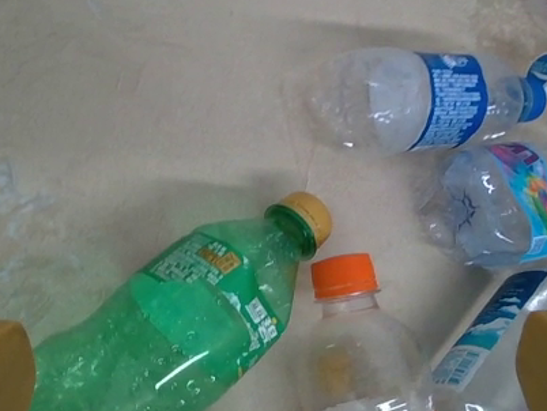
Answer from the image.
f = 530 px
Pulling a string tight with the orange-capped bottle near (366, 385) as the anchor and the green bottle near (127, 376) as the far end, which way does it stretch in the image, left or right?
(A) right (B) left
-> (B) left
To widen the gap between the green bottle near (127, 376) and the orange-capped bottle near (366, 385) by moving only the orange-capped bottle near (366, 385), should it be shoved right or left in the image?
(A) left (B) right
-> (B) right
